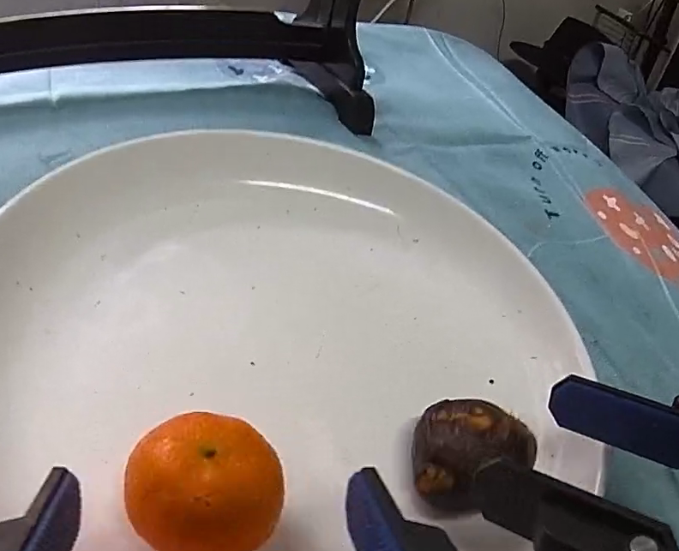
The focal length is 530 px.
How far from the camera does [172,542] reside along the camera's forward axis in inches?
4.55

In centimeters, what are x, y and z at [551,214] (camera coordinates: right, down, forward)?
(15.3, -4.6, 35.4)

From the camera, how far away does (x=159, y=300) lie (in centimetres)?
20.4

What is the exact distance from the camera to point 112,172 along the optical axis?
22.3 centimetres

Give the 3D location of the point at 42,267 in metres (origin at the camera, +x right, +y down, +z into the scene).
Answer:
(-0.116, -0.005, 0.184)

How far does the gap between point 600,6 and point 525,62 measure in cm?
35.2

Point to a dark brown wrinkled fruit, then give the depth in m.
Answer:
(469, 448), 0.164 m

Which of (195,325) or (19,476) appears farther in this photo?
(195,325)

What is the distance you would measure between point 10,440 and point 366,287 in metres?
0.17

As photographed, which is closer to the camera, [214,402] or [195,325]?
[214,402]

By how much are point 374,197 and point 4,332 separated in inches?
7.58

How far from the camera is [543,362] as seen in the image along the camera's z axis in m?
0.23

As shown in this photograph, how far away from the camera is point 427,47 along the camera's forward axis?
579 mm

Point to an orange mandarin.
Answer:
[205, 487]

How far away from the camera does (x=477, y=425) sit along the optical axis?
172mm

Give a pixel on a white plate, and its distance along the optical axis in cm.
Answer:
(255, 277), 22.9 cm

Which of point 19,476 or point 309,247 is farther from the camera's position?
point 309,247

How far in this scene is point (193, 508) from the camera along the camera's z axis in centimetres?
11.6

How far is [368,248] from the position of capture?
0.27 metres

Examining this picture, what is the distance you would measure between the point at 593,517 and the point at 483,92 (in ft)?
1.56
